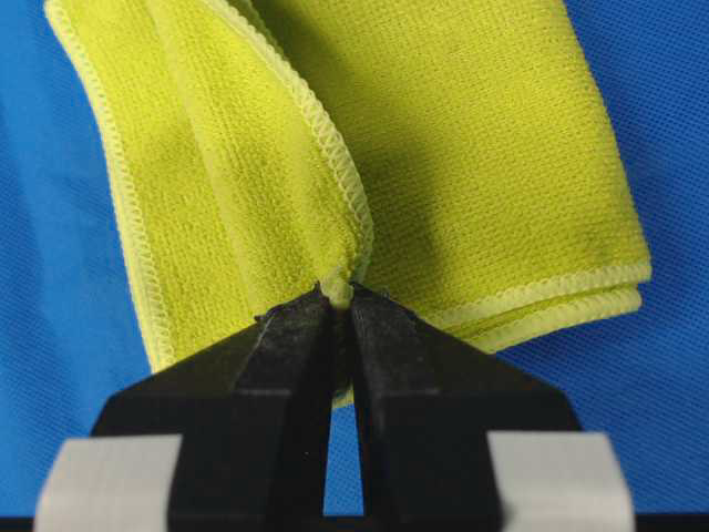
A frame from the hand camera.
Input: Based on this photo, what's the distance between the spot at pixel [643, 489] and the spot at pixel [442, 472] in cm? Leave out the unit.
Output: 14
Input: Is the camera closer to the spot at pixel [442, 472] than to the spot at pixel [544, 49]? Return a boolean.
Output: true
Input: Distance from camera to the spot at pixel [679, 231] minus distance to the spot at pixel [196, 425]: what is it in cm? Leave out the unit.
Output: 12
Input: Find the depth of the spot at pixel [18, 426]. (in cm) Leave out the unit.
Output: 22
Input: Does the spot at pixel [643, 489] fall at a range of less than 43 centimeters from the camera? Return a boolean.
Output: true
Input: Along the viewing direction, how far away is the spot at pixel [320, 33] in cm? Leave out the unit.
Output: 19
